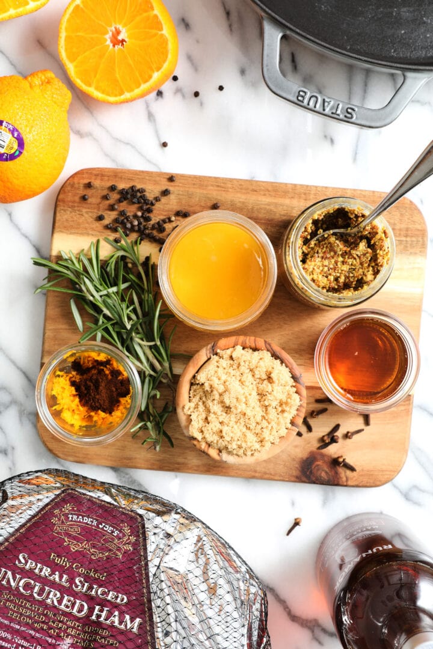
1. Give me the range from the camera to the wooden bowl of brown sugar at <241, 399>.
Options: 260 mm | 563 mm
563 mm
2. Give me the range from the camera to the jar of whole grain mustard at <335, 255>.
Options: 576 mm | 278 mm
576 mm
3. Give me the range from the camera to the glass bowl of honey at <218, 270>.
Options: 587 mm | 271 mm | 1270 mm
587 mm
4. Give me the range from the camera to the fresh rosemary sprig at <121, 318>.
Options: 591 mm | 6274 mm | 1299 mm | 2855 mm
591 mm
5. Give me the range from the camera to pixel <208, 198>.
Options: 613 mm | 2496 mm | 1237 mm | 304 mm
613 mm
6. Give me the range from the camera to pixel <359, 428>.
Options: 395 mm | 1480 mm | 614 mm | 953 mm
614 mm
